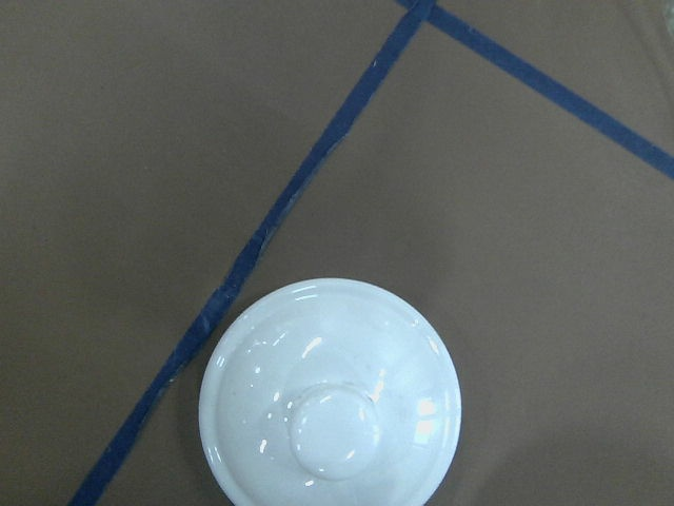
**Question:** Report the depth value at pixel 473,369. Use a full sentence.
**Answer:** Seen from the camera, pixel 473,369 lies at a depth of 21.7 cm.

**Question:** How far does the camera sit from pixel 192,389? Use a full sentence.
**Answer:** Seen from the camera, pixel 192,389 lies at a depth of 21.1 cm.

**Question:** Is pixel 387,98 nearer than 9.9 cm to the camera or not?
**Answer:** No

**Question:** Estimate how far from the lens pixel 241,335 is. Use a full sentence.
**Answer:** Along the camera's viewing axis, pixel 241,335 is 20.1 cm out.

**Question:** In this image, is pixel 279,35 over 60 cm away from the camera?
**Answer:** No

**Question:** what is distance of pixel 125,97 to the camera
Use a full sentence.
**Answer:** Judging by eye, pixel 125,97 is 22.1 cm from the camera.

